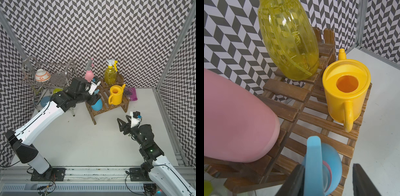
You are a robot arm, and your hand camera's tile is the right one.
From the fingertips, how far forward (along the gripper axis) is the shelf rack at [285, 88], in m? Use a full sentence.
Counting only the direction the gripper points, the shelf rack at [285, 88] is ahead of the jaw tips by 0.15 metres.
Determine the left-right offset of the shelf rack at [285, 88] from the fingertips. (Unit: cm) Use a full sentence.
To line the gripper up with the shelf rack at [285, 88], it needs to move 7 centimetres to the left.
